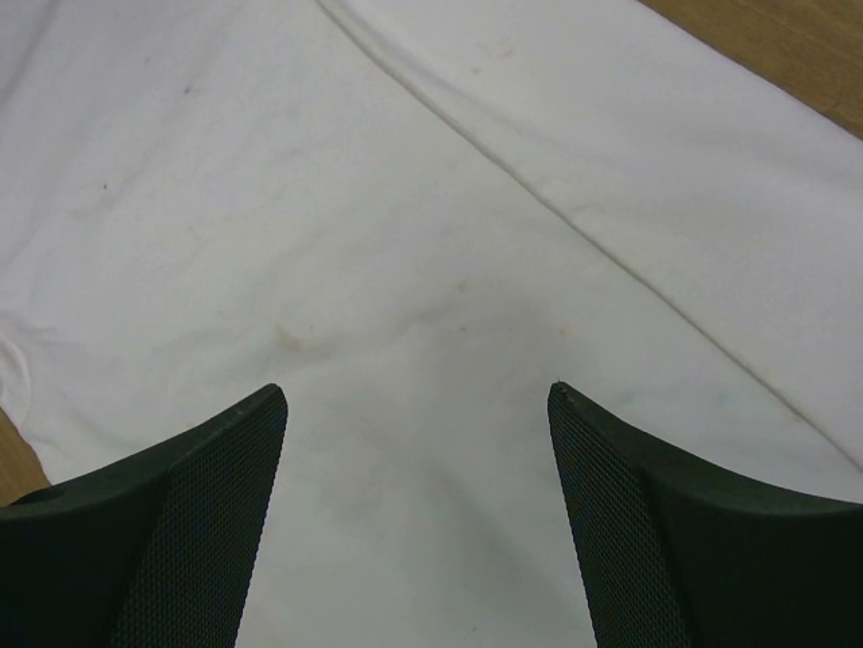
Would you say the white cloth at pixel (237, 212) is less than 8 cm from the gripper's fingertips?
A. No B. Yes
A.

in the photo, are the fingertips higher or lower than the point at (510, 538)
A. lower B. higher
B.

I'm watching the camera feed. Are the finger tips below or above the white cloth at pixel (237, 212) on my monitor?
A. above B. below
B.

